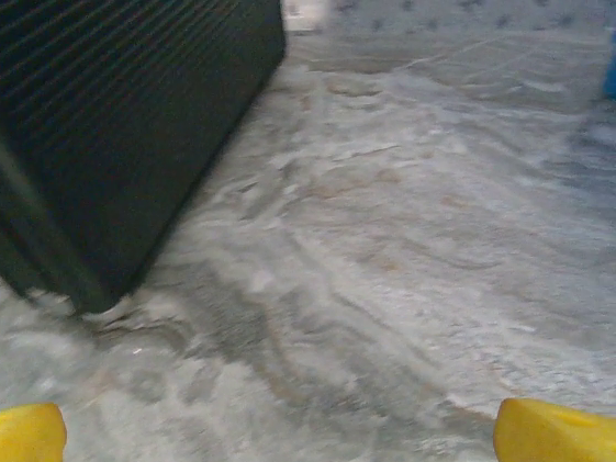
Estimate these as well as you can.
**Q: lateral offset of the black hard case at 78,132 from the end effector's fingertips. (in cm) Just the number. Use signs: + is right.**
-7.8

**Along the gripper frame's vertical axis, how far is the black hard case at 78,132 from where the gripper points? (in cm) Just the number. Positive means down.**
-4.6

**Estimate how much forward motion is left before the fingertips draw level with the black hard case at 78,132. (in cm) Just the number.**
10.6

